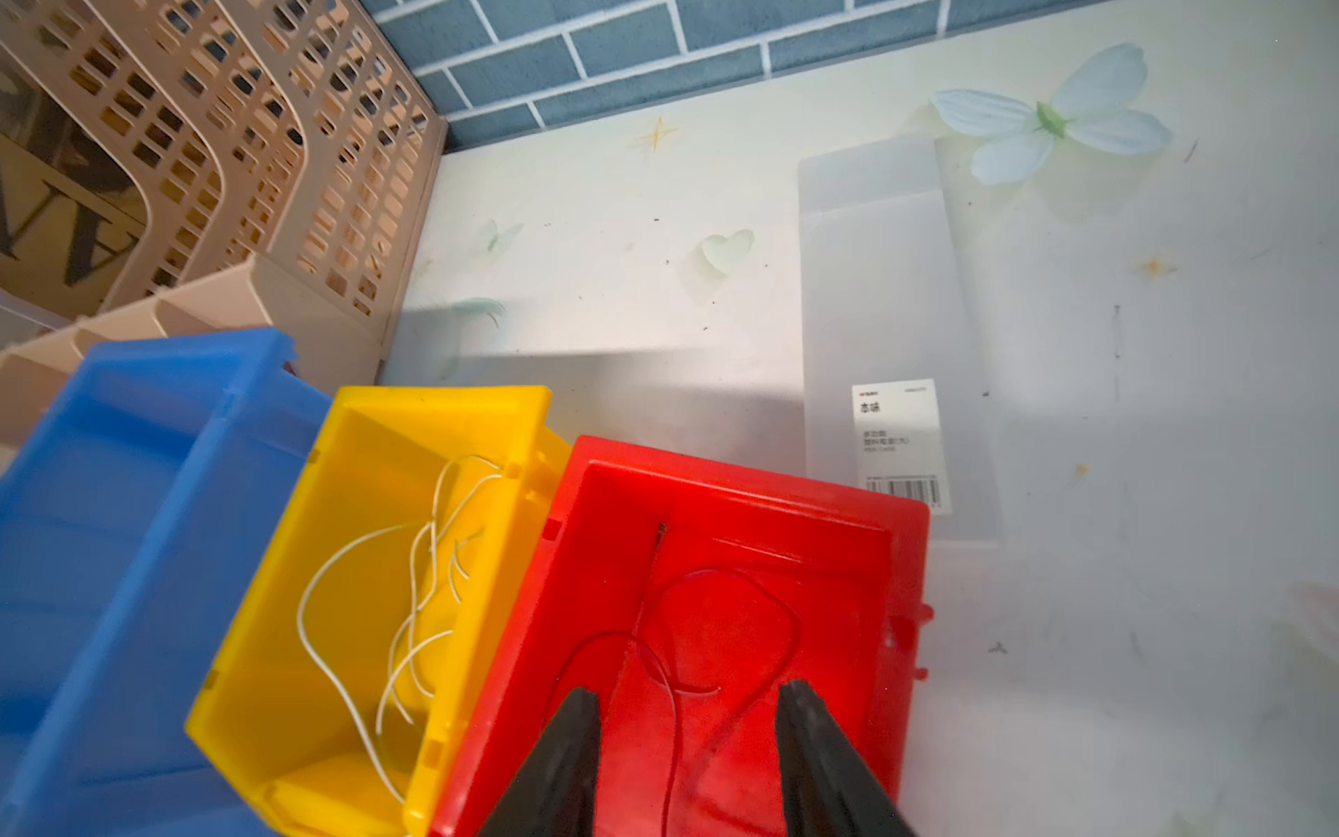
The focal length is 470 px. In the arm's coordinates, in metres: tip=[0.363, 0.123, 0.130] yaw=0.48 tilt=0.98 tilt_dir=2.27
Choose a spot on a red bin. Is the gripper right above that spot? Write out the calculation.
Red bin: pixel (713, 582)
Going straight down, the gripper lands at: (764, 701)
Gap right in the picture ~ -0.019 m
Gap up in the picture ~ 0.045 m
Picture right, in the arm's axes = (cos(yaw), sin(yaw)) = (cos(0.48), sin(0.48)) = (0.887, 0.462)
Picture up, in the arm's axes = (-sin(yaw), cos(yaw)) = (-0.462, 0.887)
Move = gap right * picture right + gap up * picture up = -0.019 * (0.887, 0.462) + 0.045 * (-0.462, 0.887) = (-0.038, 0.031) m
Target = tip + move = (0.363, 0.123) + (-0.038, 0.031) = (0.325, 0.154) m
Distance to move = sqrt((-0.038)**2 + 0.031**2) = 0.049 m
Lined up (within 0.02 m)? 0.049 >= 0.02, so no
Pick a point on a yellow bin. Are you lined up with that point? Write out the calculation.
Yellow bin: pixel (272, 725)
Going straight down, the gripper lands at: (764, 701)
Gap right in the picture ~ -0.201 m
Gap up in the picture ~ -0.011 m
Picture right, in the arm's axes = (cos(yaw), sin(yaw)) = (cos(0.48), sin(0.48)) = (0.887, 0.462)
Picture up, in the arm's axes = (-sin(yaw), cos(yaw)) = (-0.462, 0.887)
Move = gap right * picture right + gap up * picture up = -0.201 * (0.887, 0.462) + (-0.011) * (-0.462, 0.887) = (-0.173, -0.103) m
Target = tip + move = (0.363, 0.123) + (-0.173, -0.103) = (0.190, 0.020) m
Distance to move = sqrt((-0.173)**2 + (-0.103)**2) = 0.201 m
Lined up (within 0.02 m)? 0.201 >= 0.02, so no
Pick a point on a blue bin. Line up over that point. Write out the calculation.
Blue bin: pixel (146, 486)
Going straight down, the gripper lands at: (764, 701)
Gap right in the picture ~ -0.336 m
Gap up in the picture ~ 0.097 m
Picture right, in the arm's axes = (cos(yaw), sin(yaw)) = (cos(0.48), sin(0.48)) = (0.887, 0.462)
Picture up, in the arm's axes = (-sin(yaw), cos(yaw)) = (-0.462, 0.887)
Move = gap right * picture right + gap up * picture up = -0.336 * (0.887, 0.462) + 0.097 * (-0.462, 0.887) = (-0.343, -0.069) m
Target = tip + move = (0.363, 0.123) + (-0.343, -0.069) = (0.020, 0.054) m
Distance to move = sqrt((-0.343)**2 + (-0.069)**2) = 0.350 m
Lined up before moving (within 0.02 m)? 0.350 >= 0.02, so no
